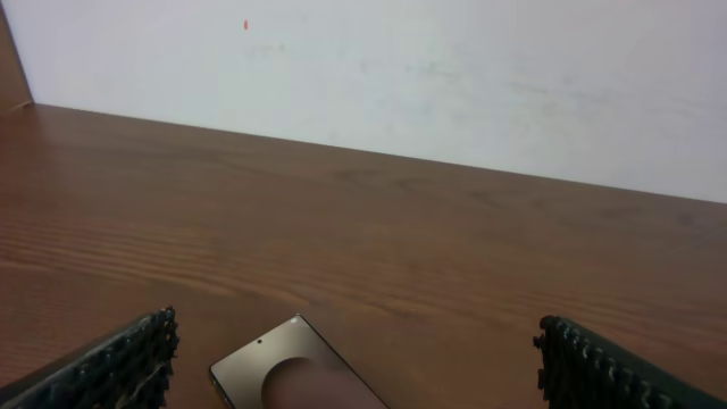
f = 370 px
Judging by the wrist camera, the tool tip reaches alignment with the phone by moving down.
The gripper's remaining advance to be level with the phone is 10.5 cm.
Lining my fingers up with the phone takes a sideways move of 5.4 cm left.
